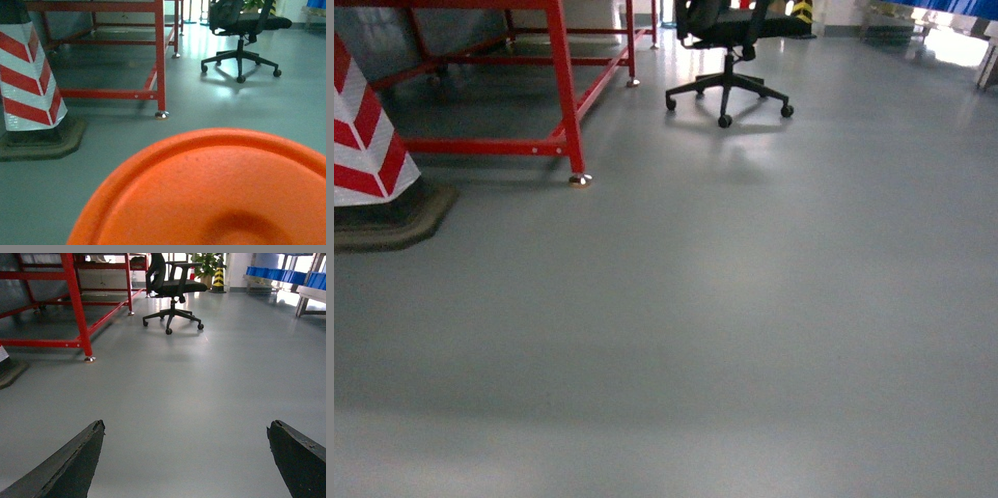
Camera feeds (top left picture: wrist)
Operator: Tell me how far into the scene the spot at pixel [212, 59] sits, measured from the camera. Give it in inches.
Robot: 87in.
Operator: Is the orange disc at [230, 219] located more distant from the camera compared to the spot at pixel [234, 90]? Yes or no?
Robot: No.
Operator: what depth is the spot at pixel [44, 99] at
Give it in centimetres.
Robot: 111cm.
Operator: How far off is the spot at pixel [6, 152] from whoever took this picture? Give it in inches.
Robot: 44in.
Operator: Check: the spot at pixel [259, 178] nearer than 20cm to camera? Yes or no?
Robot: Yes.
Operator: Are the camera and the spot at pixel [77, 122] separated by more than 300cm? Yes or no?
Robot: No.
